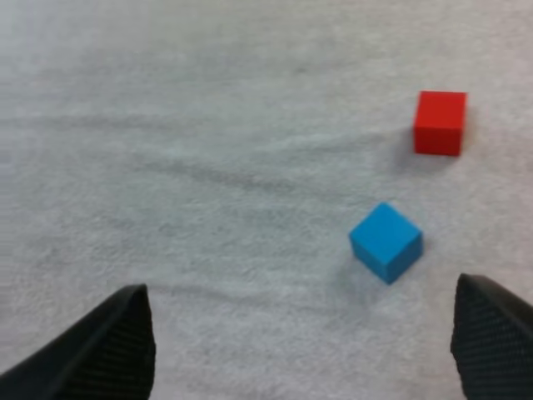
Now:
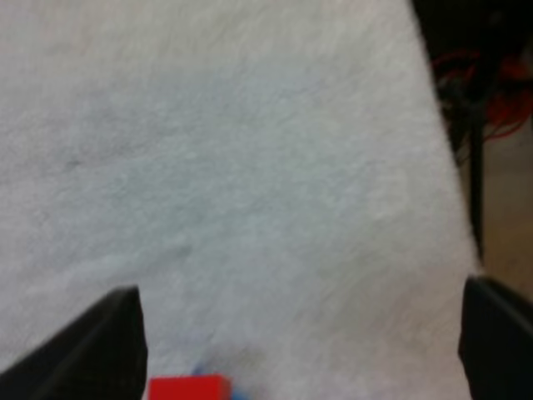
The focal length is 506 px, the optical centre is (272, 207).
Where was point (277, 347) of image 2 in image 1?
[441, 215]
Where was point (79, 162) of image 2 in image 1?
[304, 70]
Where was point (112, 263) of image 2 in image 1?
[318, 140]
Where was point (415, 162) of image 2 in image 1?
out of view
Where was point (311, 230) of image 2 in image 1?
[485, 136]
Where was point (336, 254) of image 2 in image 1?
[505, 157]
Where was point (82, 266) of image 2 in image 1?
[295, 138]
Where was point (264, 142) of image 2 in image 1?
[455, 68]
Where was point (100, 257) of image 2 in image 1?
[309, 134]
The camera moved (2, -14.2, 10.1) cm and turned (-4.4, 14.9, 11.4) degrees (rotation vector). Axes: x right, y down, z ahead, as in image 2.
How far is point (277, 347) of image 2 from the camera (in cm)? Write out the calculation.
Match in image 1: (441, 215)
Lens distortion: small
With the camera's turn undone = (441, 215) rotated by (4.4, -14.9, -11.4) degrees = (299, 157)
Parallax in y = 157 − 347 = -190 px
Pixels from centre = 157 − 207 = -50 px
Depth = (focal length × move down − pixels from centre × move ahead) ÷ parallax = (506 × (-14.2) − (-50) × 10.1) ÷ (-190) = (-7185.2 − (-505)) ÷ (-190) = -6680.2 ÷ (-190) = 35.2 cm
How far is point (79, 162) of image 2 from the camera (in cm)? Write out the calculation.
Match in image 1: (304, 70)
Lens distortion: small
With the camera's turn undone = (304, 70) rotated by (4.4, -14.9, -11.4) degrees = (137, 33)
Parallax in y = 33 − 162 = -129 px
Pixels from centre = 33 − 207 = -174 px
Depth = (focal length × move down − pixels from centre × move ahead) ÷ parallax = (506 × (-14.2) − (-174) × 10.1) ÷ (-129) = (-7185.2 − (-1757.4)) ÷ (-129) = -5427.8 ÷ (-129) = 42.1 cm
